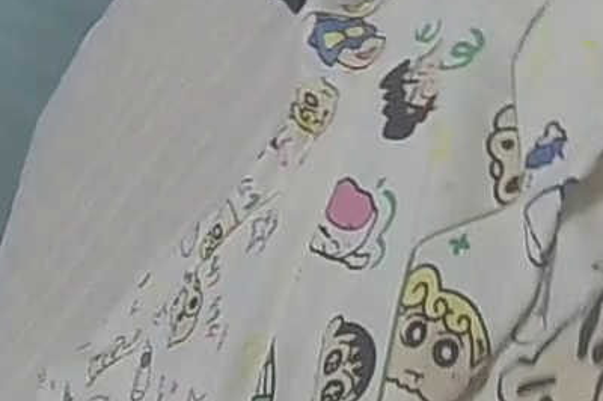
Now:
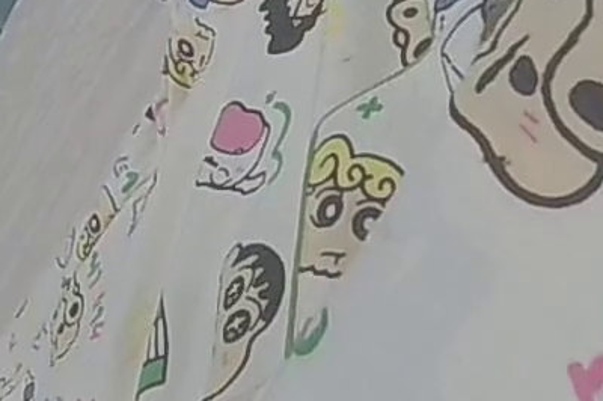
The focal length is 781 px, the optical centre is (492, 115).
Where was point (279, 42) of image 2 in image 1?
[393, 127]
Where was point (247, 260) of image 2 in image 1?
[347, 335]
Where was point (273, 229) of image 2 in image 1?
[371, 315]
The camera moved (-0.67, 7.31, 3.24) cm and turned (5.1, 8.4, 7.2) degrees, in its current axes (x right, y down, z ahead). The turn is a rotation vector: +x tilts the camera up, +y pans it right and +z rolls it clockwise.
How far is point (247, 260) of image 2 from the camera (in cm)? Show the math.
In image 1: (347, 335)
Lens distortion: too large to triangulate
Estimated depth ~ 24.0 cm
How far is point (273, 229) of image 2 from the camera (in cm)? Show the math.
In image 1: (371, 315)
Lens distortion: small
Without the rotation = (371, 315) rotated by (-5.1, -8.4, -7.2) degrees = (278, 421)
Shift in y = 421 - 229 = 192 px
Pixels from centre = 421 - 115 = 306 px
Depth = (focal length * move down - pixels from centre * move ahead) / shift = (781 * 7.31 - 306 * 3.24) / 192 = (5709.11 - 991.44) / 192 = 4717.67 / 192 = 24.6 cm
